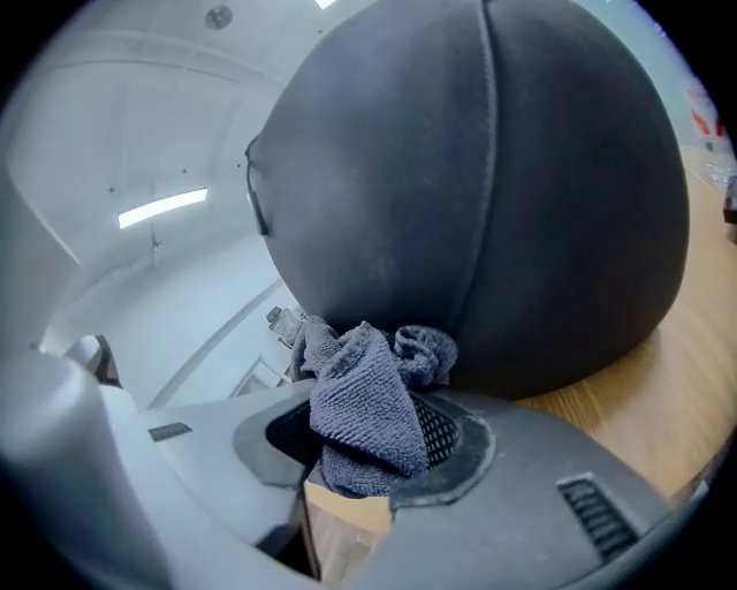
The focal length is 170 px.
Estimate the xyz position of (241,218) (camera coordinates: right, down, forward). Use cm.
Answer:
(-287.0, -171.9, 338.0)

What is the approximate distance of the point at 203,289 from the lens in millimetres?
2462

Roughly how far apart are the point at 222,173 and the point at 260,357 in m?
3.12

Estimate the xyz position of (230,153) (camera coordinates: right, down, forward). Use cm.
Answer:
(-221.7, -229.5, 199.0)

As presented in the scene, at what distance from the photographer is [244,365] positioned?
8.331 ft

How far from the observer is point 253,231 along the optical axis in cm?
375.2

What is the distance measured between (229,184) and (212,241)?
3.973 ft

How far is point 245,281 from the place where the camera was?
3174mm

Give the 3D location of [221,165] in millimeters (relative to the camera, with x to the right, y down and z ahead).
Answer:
(-2382, -2115, 2014)

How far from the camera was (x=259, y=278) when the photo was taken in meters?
3.44

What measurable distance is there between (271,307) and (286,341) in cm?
97.7

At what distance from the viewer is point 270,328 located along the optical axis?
10.028 ft

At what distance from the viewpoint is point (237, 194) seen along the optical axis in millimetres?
2852

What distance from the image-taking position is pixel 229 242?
3.17 m

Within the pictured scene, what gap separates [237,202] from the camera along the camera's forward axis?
3047 millimetres
